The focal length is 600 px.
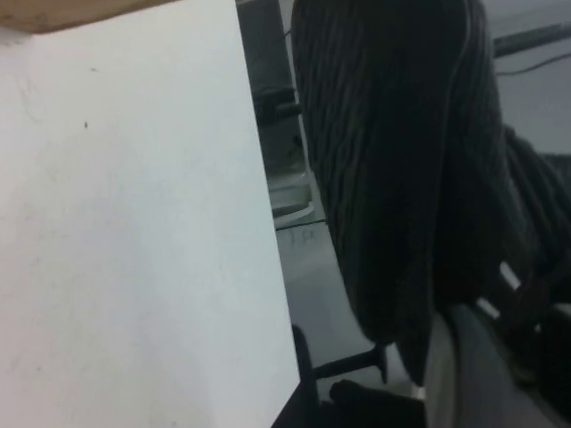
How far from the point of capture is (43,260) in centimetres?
34.9

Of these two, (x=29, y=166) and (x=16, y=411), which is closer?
(x=16, y=411)

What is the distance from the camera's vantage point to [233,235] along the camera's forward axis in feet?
2.16

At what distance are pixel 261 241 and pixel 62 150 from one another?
392 millimetres

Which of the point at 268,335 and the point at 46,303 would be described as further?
the point at 268,335

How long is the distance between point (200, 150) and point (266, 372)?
26.5cm

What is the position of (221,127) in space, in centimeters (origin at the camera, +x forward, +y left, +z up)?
(68.0, 7.2, 9.7)

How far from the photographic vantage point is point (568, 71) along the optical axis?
1.54 meters

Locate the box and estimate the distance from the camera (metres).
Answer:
[75,1], 0.319 metres

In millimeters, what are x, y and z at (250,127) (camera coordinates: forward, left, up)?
(787, 45, 112)

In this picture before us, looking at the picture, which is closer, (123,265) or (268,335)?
(123,265)

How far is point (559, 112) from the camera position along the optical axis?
1.60 meters

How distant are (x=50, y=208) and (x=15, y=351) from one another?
89 millimetres

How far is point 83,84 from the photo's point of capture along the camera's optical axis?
42.1cm

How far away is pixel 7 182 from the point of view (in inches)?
13.04

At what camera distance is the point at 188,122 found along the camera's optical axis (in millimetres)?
589

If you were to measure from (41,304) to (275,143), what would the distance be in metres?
2.06

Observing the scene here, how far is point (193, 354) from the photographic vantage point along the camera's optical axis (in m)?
0.52
